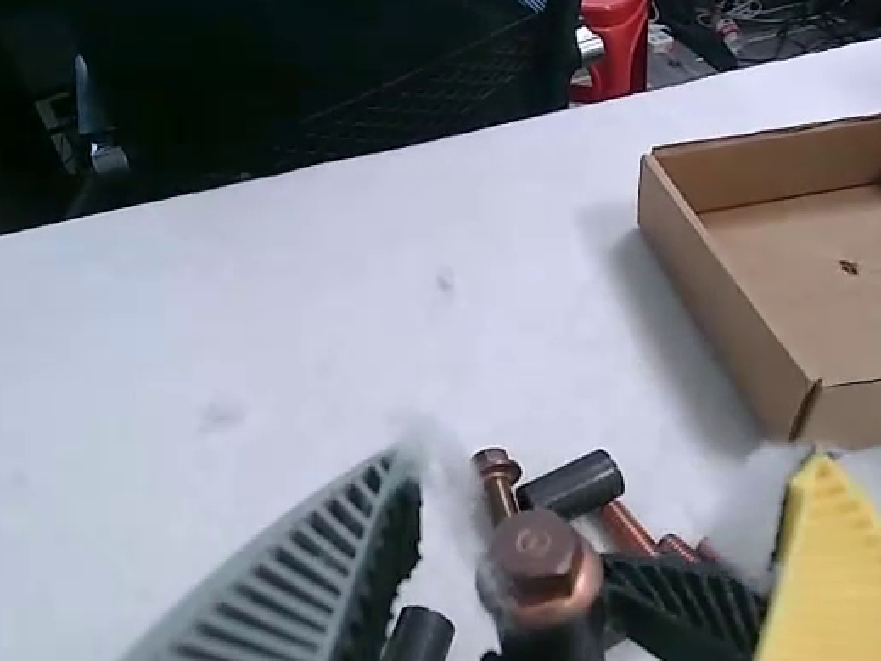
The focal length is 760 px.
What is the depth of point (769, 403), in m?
0.29
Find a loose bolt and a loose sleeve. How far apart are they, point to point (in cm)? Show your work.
Loose bolt: at (498, 469), depth ≈ 28.0 cm
Loose sleeve: at (569, 483), depth ≈ 26.5 cm
Gap in the image plane ≈ 2.4 cm
Depth gap = 28.0 − 26.5 = 1.5 cm
Distance = √(gap in the image plane² + depth gap²) = √(2.4² + 1.5²) = 2.8 cm
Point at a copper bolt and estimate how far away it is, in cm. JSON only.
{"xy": [540, 568], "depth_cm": 12.3}
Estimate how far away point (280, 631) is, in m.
0.09
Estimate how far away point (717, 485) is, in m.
0.28
